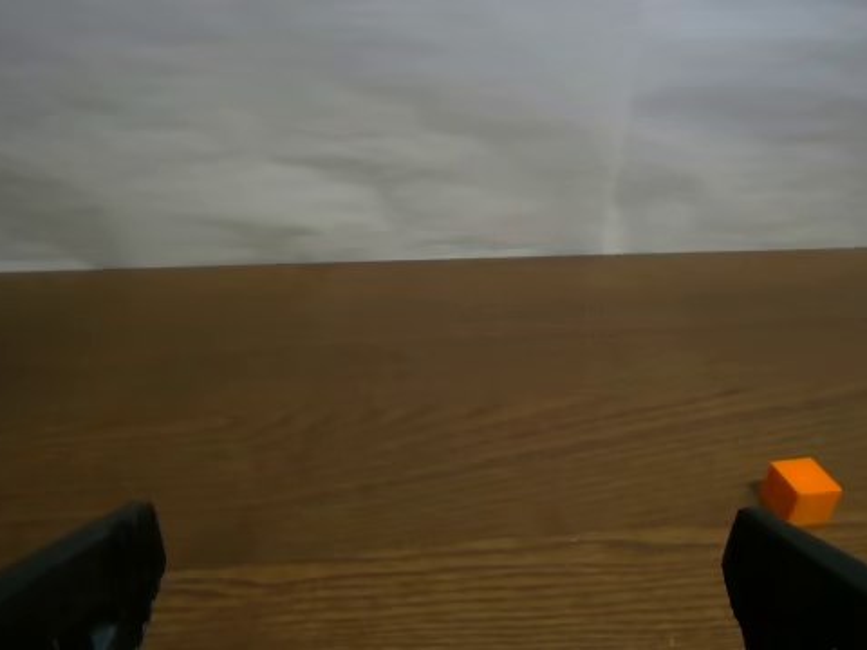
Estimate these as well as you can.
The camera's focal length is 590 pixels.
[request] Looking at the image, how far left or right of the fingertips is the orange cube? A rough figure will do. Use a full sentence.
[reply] The lateral move that lines the hand up with the orange cube is 0.19 m to the right.
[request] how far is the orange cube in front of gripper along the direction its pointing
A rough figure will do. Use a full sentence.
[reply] In the pointing direction, the distance still to close between the jaws and the orange cube is 0.18 m.
